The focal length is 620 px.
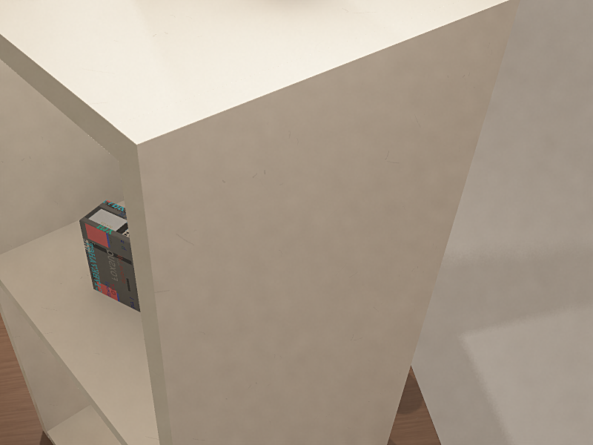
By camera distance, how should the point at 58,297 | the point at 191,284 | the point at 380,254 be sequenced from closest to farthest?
1. the point at 191,284
2. the point at 380,254
3. the point at 58,297

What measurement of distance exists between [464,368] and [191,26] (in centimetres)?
194.1

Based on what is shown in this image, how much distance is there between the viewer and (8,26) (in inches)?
12.62

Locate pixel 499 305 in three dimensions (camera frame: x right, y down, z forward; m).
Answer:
(0.754, 0.306, 2.310)

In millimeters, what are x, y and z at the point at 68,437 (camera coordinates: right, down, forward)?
(-306, 288, 835)

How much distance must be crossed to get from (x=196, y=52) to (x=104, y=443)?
2.218 ft

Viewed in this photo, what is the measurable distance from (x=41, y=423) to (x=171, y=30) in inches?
27.18

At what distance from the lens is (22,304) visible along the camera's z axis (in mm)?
593

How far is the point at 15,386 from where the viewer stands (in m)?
0.910

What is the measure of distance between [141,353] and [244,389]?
0.570ft

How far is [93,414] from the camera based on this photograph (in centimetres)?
86.3

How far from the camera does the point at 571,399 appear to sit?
2013mm

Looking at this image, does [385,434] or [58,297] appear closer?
[58,297]

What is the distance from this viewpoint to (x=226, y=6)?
1.178ft

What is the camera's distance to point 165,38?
32.2 centimetres

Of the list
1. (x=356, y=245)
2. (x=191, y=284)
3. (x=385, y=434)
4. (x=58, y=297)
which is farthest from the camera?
(x=385, y=434)

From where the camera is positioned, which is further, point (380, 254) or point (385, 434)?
point (385, 434)

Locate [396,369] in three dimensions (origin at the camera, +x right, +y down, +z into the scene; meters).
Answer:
(0.102, 0.149, 0.632)

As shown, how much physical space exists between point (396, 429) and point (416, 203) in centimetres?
54.1

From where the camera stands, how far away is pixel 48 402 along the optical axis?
0.811 m

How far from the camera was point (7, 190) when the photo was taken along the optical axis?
608 millimetres

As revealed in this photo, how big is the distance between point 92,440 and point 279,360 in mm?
517

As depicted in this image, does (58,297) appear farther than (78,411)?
No
